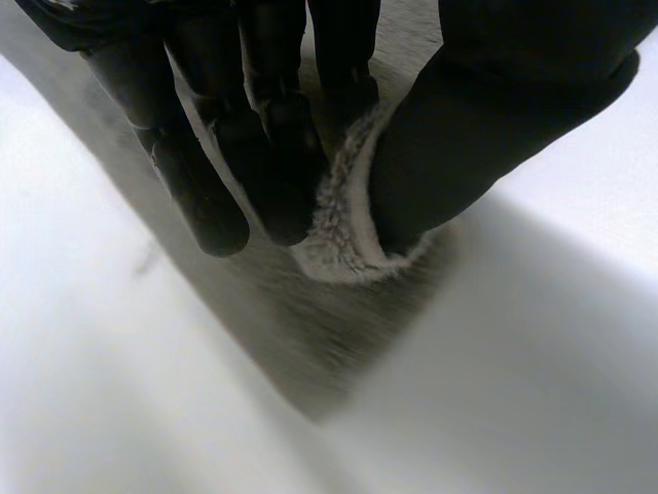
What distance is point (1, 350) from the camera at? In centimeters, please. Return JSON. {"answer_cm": 21.2}
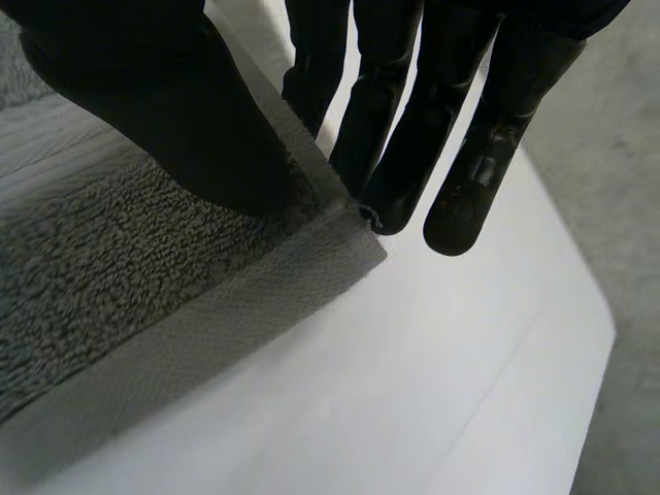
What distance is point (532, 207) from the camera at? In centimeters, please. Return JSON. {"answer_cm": 53.8}
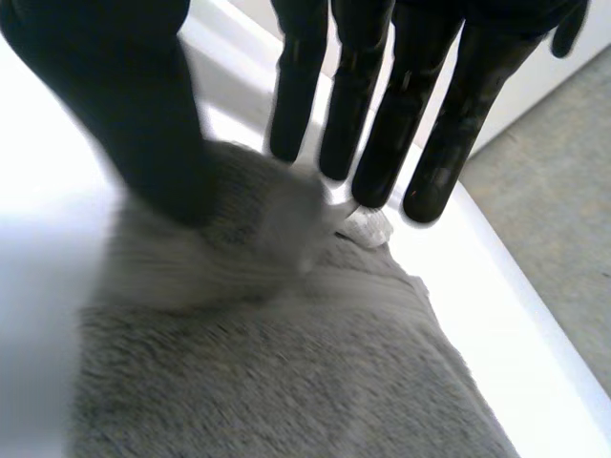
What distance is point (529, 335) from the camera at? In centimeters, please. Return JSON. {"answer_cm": 48.0}
